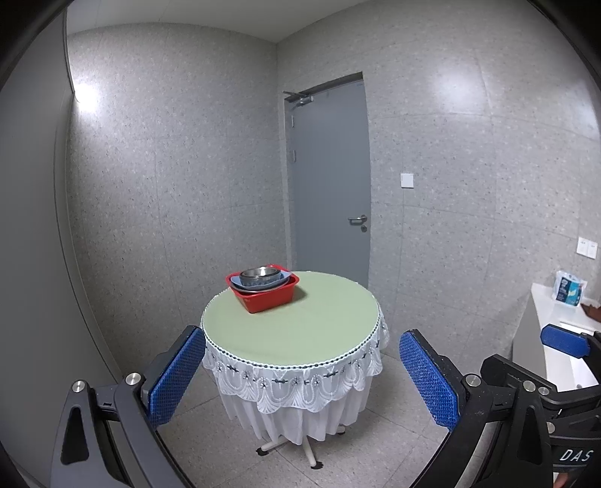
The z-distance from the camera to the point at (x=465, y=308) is 1.12 m.
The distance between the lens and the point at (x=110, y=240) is 1.16 m.
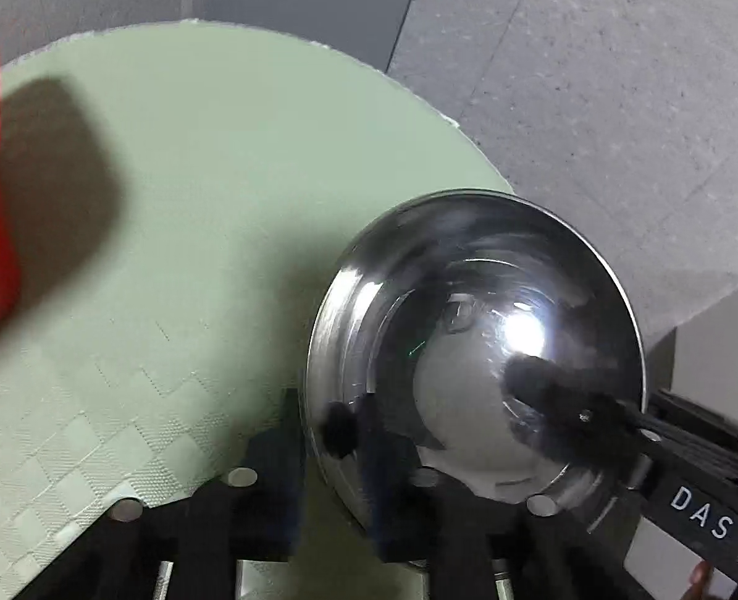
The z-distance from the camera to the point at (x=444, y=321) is 0.16 m.
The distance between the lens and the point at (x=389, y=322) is 0.16 m.
